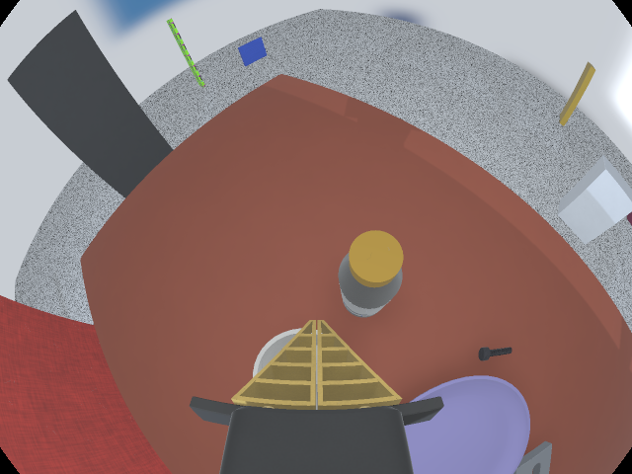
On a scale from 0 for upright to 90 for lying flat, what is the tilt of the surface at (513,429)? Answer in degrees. 66
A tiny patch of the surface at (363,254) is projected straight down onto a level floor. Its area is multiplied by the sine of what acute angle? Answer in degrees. 90
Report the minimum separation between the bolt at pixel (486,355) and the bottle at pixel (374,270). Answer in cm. 12
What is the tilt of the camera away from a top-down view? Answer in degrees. 26
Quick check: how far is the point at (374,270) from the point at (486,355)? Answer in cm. 19
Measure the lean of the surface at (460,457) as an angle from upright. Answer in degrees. 90
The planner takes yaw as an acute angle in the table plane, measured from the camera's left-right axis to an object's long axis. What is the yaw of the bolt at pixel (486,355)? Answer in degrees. 7
